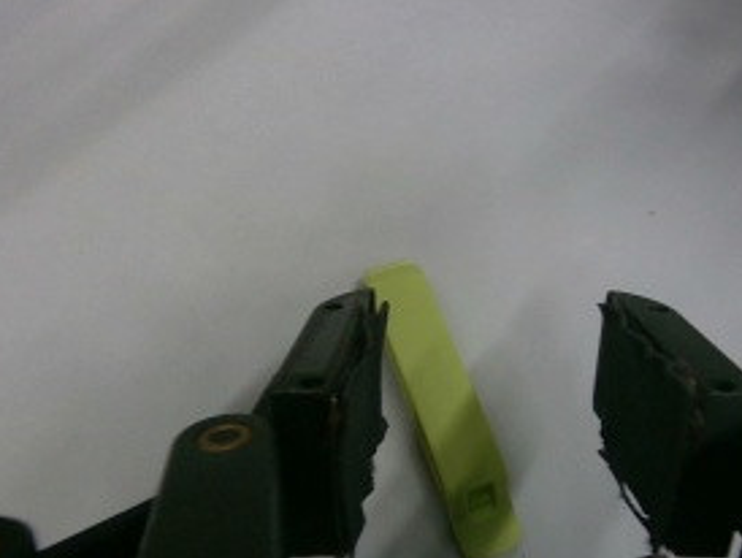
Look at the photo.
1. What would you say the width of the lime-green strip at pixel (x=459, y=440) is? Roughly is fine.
12 millimetres
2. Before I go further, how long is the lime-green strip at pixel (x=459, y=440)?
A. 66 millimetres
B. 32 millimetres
A
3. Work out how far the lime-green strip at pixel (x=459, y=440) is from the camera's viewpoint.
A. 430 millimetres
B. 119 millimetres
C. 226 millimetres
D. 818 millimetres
B
